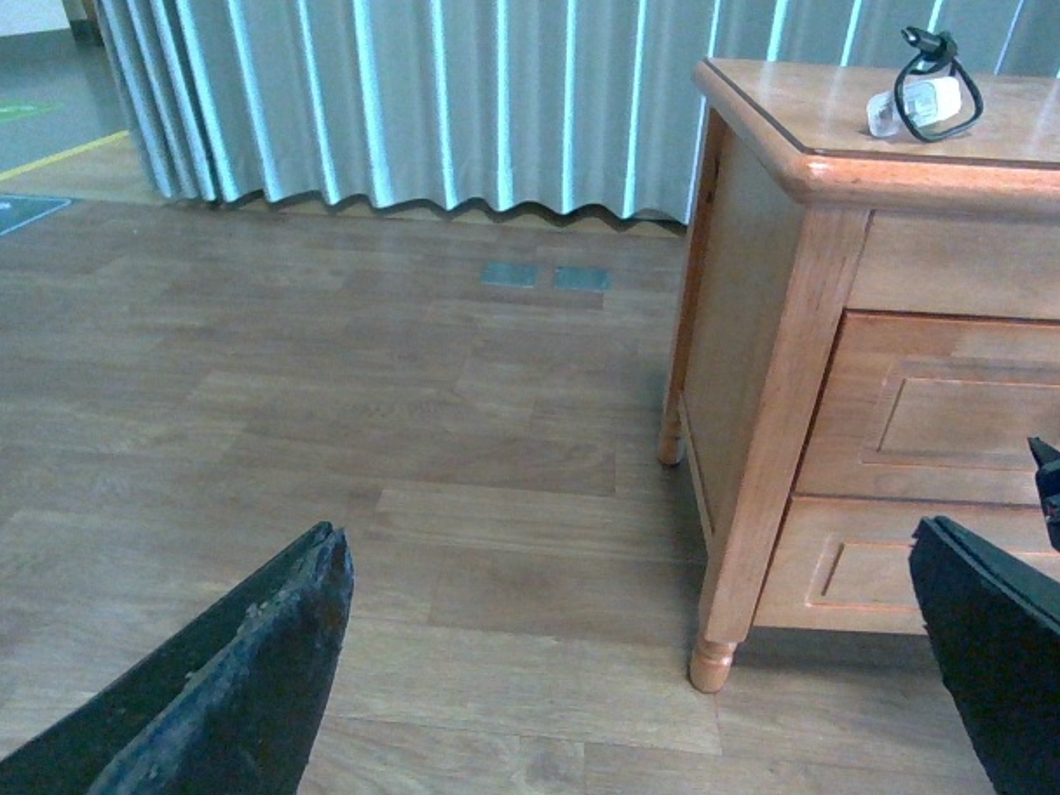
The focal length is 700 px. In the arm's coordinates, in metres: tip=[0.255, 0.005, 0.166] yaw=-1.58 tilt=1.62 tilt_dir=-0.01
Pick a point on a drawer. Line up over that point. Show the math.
Drawer: pixel (931, 408)
Where the gripper would land: below the picture
Offset right in the picture ~ 0.250 m
Offset up in the picture ~ 0.339 m
Picture right, in the arm's axes = (cos(yaw), sin(yaw)) = (cos(-1.58), sin(-1.58)) = (-0.009, -1.000)
Picture up, in the arm's axes = (-sin(yaw), cos(yaw)) = (1.000, -0.009)
Move = offset right * picture right + offset up * picture up = 0.250 * (-0.009, -1.000) + 0.339 * (1.000, -0.009) = (0.337, -0.253) m
Target = tip + move = (0.255, 0.005) + (0.337, -0.253) = (0.592, -0.248) m
Distance to move = sqrt(0.337**2 + (-0.253)**2) = 0.421 m
Lined up to begin with (within 0.02 m)? 0.421 >= 0.02, so no
